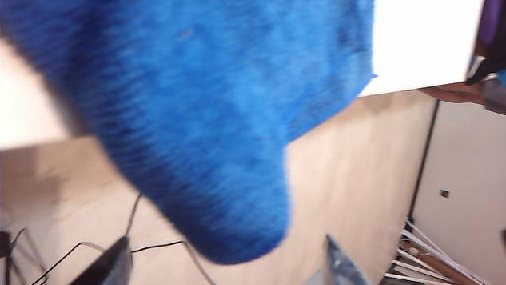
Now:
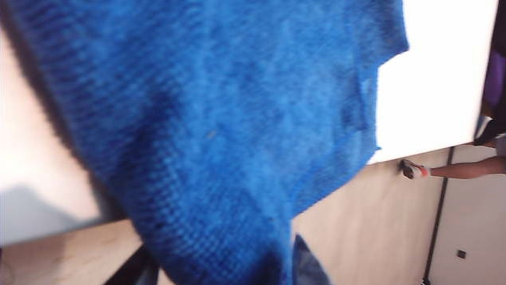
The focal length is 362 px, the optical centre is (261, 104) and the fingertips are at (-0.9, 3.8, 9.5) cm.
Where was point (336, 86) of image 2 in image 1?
[330, 0]
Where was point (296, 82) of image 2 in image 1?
out of view
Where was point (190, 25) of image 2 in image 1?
out of view
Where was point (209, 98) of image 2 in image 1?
out of view
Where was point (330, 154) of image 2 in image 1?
[325, 78]
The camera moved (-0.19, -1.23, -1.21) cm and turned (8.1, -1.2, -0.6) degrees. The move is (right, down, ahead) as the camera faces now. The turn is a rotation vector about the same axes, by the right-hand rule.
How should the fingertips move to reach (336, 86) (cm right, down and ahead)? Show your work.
Same point in image 1: (330, 0)
Lens distortion: small
Without the rotation = (330, 0) rotated by (-8.1, 1.2, 0.6) degrees = (337, 54)
Parallax in y = 54 - 86 = -32 px
Pixels from centre = 54 - 104 = -50 px
Depth = (focal length * move down - pixels from centre * move ahead) / parallax = (362 * (-1.23) - (-50) * (-1.21)) / (-32) = (-445.26 - 60.5) / (-32) = -505.76 / (-32) = 15.8 cm
Right of the camera = (x - centre x) * depth / focal length = (336 - 261) * 15.8 / 362 = 3.3 cm
Down from the camera = (y - centre y) * depth / focal length = (86 - 104) * 15.8 / 362 = -0.8 cm
Offset = (right, down, depth) - fingertips = (3.3, -0.8, 15.8) - (-0.9, 3.8, 9.5) = (4.2, -4.6, 6.3) cm
Is that point where the fingertips would close? no
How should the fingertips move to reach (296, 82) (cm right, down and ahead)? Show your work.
Same point in image 1: out of view, so can't triangulate
Depth ~ 13.4 cm
Right of the camera = (x - centre x) * depth / focal length = (296 - 261) * 13.4 / 362 = 1.3 cm
Down from the camera = (y - centre y) * depth / focal length = (82 - 104) * 13.4 / 362 = -0.8 cm
Offset = (right, down, depth) - fingertips = (1.3, -0.8, 13.4) - (-0.9, 3.8, 9.5) = (2.2, -4.6, 3.9) cm
Is that point where the fingertips would close? no
